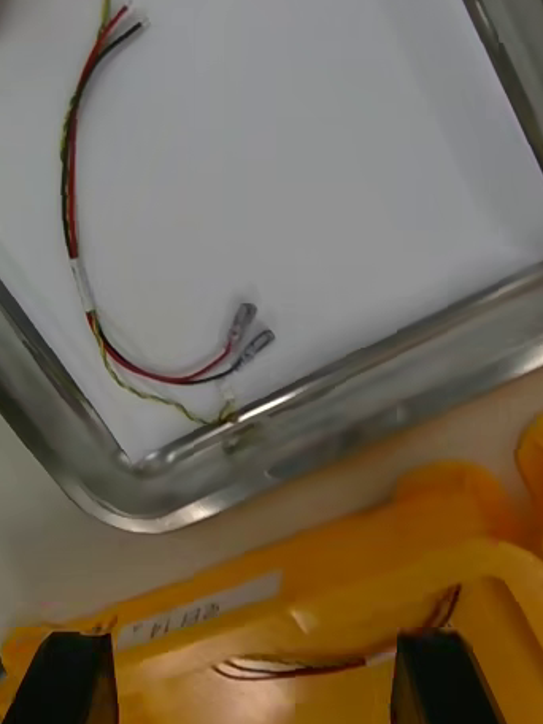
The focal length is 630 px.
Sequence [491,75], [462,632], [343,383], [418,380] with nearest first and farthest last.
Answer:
1. [491,75]
2. [418,380]
3. [343,383]
4. [462,632]

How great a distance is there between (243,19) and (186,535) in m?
0.233

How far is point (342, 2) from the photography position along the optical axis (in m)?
0.213

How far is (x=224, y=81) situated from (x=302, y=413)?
136mm

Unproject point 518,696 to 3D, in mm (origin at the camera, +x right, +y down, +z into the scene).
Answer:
(128, 173, 328)

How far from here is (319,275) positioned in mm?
253

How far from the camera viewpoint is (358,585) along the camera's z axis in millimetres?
230

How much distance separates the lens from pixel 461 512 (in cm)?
24.8

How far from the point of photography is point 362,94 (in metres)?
0.224

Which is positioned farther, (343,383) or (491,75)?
(343,383)

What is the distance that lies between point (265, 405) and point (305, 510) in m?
0.060

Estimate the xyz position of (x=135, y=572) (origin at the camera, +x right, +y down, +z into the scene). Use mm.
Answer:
(-71, 111, 330)

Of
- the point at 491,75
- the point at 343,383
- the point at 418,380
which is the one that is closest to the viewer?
the point at 491,75

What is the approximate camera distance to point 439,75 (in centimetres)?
22.0

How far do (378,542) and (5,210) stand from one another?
0.205 m

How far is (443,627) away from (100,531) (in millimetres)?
179

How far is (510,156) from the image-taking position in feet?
0.746

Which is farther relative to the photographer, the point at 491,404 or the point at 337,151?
the point at 491,404

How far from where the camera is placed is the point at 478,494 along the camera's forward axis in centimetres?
26.7

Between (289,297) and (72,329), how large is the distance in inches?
3.85

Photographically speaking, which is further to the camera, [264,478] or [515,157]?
[264,478]

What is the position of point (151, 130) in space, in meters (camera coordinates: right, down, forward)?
(-0.046, -0.089, 0.237)

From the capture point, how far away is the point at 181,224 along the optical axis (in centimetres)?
25.1
